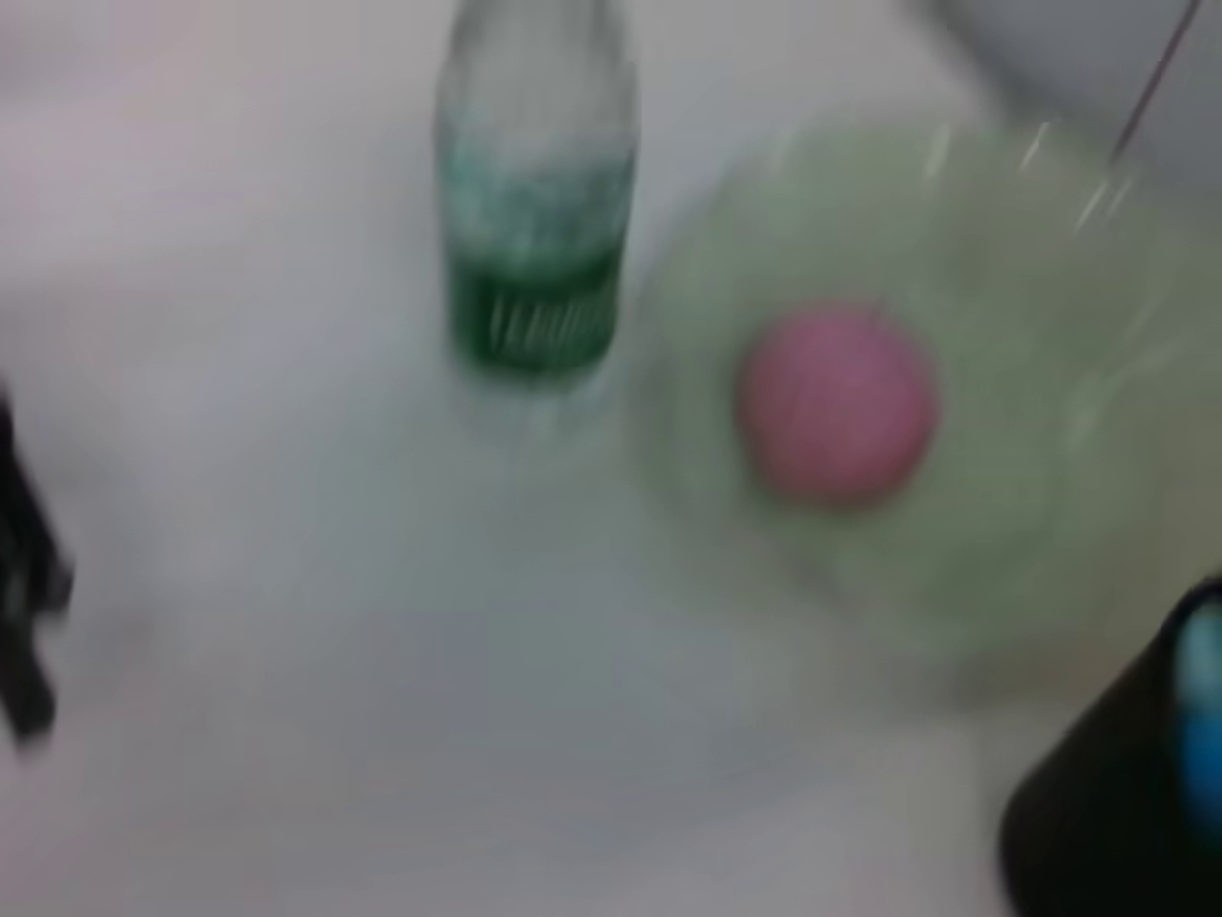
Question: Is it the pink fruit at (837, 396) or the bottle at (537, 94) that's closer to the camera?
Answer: the bottle

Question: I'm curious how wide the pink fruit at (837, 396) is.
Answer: 2.4 inches

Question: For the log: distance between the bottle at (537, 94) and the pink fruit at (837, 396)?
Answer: 5.0 inches

